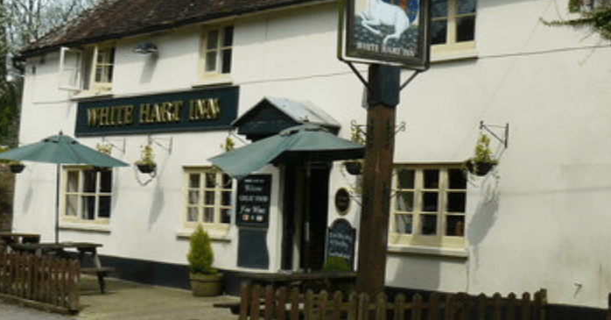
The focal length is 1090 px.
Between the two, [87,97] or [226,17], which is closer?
[226,17]

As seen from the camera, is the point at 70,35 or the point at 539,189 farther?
the point at 70,35

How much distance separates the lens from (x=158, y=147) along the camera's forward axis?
20.7 m

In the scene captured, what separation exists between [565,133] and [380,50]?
2.92m

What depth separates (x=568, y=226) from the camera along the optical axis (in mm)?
13138

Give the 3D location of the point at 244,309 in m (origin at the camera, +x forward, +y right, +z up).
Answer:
(12.47, -0.68, -1.68)

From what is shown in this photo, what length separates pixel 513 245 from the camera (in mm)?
13845

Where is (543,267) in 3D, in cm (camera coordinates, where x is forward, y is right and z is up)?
(1342, 295, -134)

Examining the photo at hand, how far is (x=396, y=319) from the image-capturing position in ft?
36.8

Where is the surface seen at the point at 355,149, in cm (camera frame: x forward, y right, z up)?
(1422, 66, 14)

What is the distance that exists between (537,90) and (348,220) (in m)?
4.00

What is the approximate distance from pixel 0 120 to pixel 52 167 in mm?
21241

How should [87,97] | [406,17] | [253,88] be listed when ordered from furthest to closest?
[87,97]
[253,88]
[406,17]

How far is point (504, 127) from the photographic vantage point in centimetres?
1413

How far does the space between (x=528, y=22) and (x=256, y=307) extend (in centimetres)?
513

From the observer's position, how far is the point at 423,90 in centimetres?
1539

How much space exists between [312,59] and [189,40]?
3580mm

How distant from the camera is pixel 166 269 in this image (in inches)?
796

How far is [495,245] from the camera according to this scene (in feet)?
46.3

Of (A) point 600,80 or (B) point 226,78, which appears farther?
(B) point 226,78

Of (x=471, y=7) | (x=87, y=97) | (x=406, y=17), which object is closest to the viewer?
(x=406, y=17)

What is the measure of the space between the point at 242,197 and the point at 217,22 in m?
3.24

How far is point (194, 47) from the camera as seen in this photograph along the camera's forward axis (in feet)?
65.6
